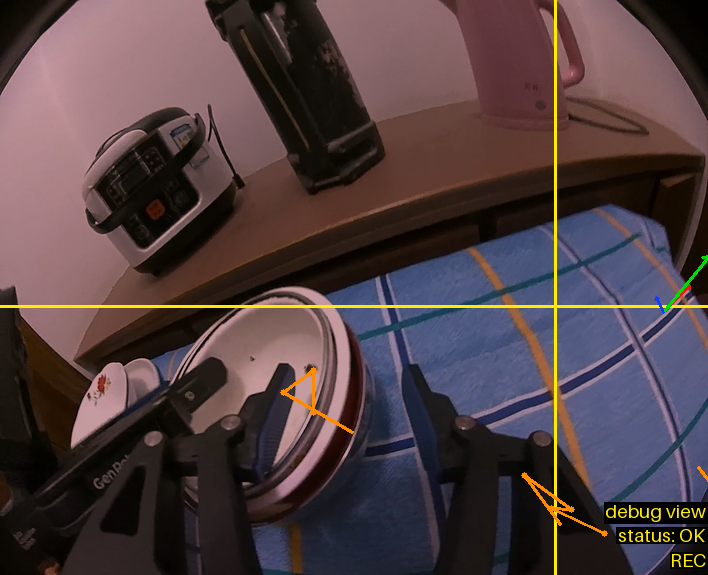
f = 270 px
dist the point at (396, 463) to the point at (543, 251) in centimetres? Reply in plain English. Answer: The distance is about 18.4 cm.
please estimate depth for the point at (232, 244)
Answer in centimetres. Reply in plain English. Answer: I'd estimate 27.0 cm.
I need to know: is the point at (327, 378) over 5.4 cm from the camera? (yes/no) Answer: Yes
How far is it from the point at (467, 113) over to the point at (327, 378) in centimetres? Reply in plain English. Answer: It comes to 47.3 cm.
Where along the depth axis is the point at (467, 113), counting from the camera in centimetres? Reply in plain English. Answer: Approximately 34.0 cm.
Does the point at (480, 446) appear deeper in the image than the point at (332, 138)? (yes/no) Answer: No
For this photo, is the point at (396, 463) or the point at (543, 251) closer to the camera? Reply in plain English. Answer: That would be the point at (396, 463).
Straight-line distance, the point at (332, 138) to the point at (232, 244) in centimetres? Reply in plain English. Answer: Around 15.2 cm.
